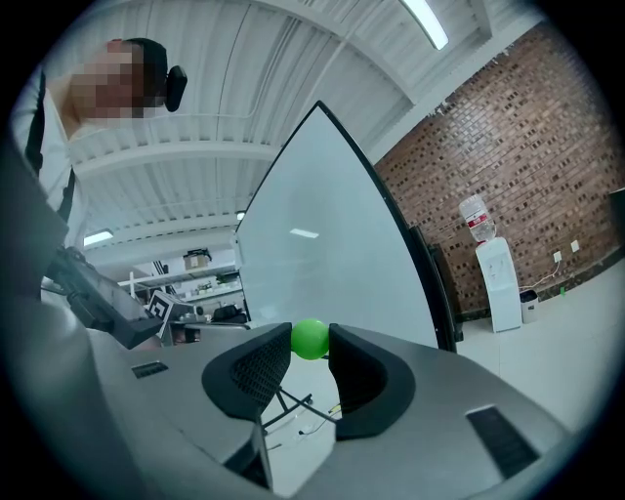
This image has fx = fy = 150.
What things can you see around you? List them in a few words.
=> Green ball, gripper, whiteboard, person, water dispenser, brick wall, shelves, ceiling lights.
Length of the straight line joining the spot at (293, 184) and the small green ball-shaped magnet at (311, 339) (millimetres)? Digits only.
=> 567
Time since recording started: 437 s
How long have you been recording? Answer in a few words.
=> 437 seconds
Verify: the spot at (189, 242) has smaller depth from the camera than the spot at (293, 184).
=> no
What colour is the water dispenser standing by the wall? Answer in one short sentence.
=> The water dispenser is white.
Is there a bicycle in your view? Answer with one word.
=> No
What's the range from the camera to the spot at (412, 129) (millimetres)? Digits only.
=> 1446
